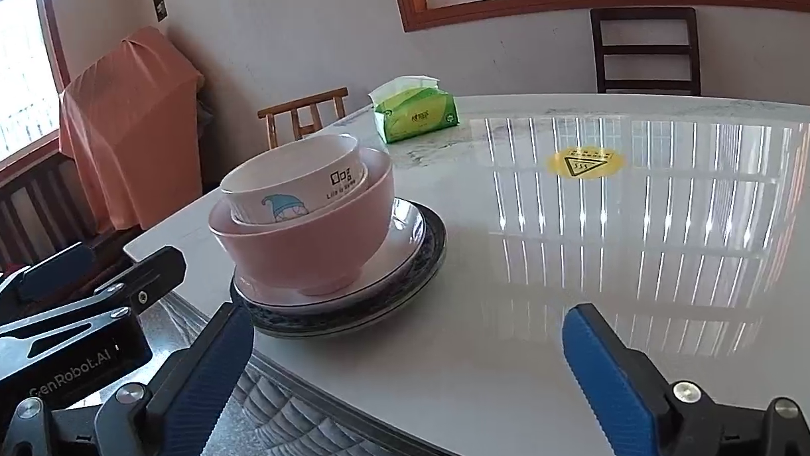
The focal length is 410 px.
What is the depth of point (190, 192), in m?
2.191
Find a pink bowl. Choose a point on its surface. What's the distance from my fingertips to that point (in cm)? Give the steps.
Where the fingertips would meet: at (411, 306), depth: about 12.9 cm
Pink bowl: at (311, 256), depth: about 26.3 cm
Forward = object depth - fingertip depth = 26.3 - 12.9 = 13.4 cm
Right of the fingertips: about -6.5 cm
Down from the fingertips: about 0.5 cm
Straight-line distance = sqrt(forward^2 + right^2 + down^2) = sqrt(13.4^2 + (-6.5)^2 + 0.5^2) = 14.9 cm
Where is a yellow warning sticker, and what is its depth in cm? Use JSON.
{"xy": [580, 163], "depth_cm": 47.1}
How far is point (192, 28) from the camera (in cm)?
218.2
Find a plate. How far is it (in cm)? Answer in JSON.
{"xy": [300, 304], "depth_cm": 27.5}
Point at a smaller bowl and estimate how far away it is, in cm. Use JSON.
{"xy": [293, 196], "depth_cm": 26.8}
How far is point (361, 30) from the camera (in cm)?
160.3
